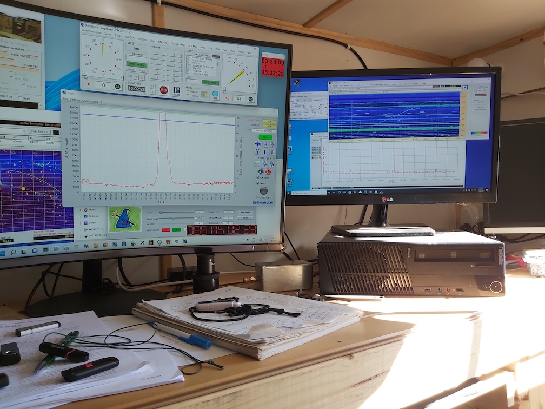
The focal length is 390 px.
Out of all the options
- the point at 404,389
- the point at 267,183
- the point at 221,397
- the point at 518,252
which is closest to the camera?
the point at 221,397

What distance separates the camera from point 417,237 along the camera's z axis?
977 mm

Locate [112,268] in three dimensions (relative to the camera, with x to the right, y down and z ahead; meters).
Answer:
(-0.44, 0.18, 1.09)

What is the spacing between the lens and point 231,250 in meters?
0.96

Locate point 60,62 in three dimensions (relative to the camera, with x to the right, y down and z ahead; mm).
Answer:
(-428, -287, 797)

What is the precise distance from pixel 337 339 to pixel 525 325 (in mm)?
424

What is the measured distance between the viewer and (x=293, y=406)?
0.54 meters

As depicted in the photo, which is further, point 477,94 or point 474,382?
point 477,94

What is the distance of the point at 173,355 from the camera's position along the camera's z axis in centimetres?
56

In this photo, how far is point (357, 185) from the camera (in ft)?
3.47

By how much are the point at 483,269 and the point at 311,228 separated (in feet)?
2.13

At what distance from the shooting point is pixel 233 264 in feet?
4.19

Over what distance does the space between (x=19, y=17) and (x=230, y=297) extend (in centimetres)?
67

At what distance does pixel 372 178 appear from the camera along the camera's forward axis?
41.5 inches

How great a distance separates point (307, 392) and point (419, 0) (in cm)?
122

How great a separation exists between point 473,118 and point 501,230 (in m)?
0.44

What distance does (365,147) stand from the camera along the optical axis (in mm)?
1049

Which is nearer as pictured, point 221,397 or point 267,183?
point 221,397

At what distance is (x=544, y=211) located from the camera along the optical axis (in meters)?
1.27

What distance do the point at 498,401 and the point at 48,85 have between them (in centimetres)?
116

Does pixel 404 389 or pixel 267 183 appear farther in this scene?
pixel 267 183

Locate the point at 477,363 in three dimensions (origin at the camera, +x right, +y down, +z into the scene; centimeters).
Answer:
(39, 30, 75)

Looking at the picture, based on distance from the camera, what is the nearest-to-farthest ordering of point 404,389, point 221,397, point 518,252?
point 221,397 < point 404,389 < point 518,252
